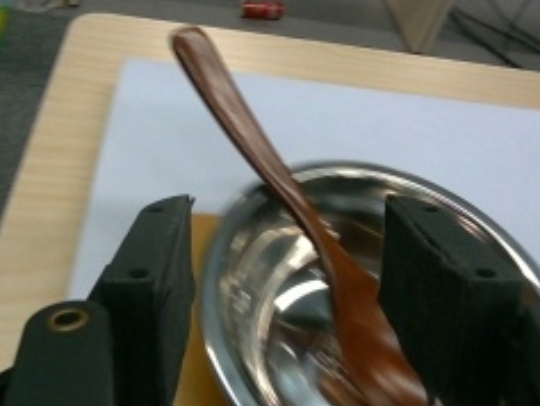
The camera is separated from the spot at (x=1, y=30) by 1349 millimeters.
Along the camera's viewing axis, the spot at (x=260, y=160) is 181 millimeters out.
Checking the spot at (x=470, y=393) against the spoon at (x=244, y=117), the farther from the camera turns out to be the spoon at (x=244, y=117).
